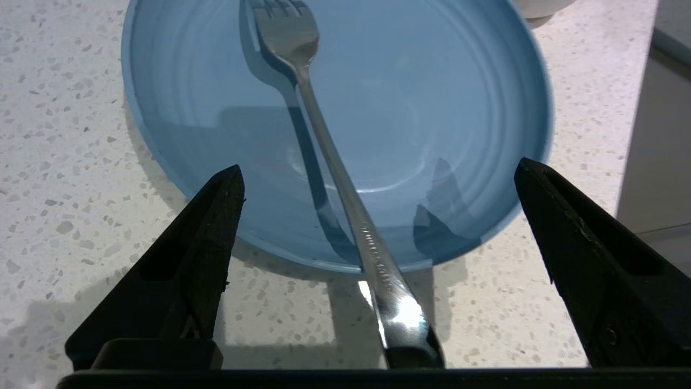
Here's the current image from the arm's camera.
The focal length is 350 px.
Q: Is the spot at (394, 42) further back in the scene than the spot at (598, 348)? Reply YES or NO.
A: YES
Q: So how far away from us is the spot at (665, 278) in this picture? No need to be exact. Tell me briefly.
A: Approximately 0.08 m.
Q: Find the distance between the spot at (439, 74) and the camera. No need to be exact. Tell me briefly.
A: The camera is 0.19 m from the spot at (439, 74).
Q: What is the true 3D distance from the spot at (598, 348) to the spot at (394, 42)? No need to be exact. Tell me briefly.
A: Estimated: 0.17 m.
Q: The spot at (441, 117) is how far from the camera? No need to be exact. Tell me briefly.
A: The camera is 0.19 m from the spot at (441, 117).
